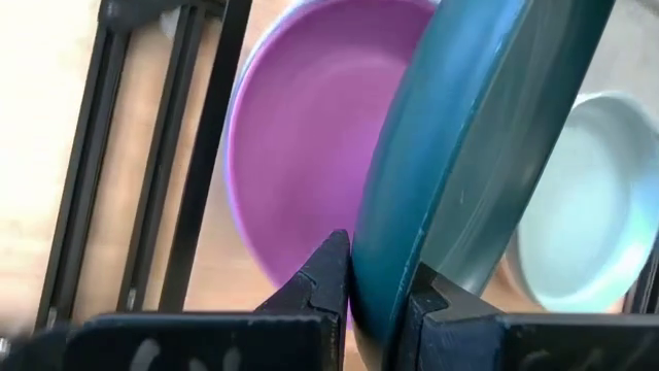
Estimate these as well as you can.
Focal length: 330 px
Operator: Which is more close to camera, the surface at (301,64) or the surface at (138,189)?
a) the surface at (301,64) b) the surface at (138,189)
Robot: a) the surface at (301,64)
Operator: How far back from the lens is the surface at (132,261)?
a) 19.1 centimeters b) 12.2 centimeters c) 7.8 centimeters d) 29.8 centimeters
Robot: d) 29.8 centimeters
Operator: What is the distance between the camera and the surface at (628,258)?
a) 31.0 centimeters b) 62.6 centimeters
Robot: a) 31.0 centimeters
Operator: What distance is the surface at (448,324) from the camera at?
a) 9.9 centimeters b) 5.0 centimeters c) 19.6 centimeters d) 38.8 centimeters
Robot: b) 5.0 centimeters
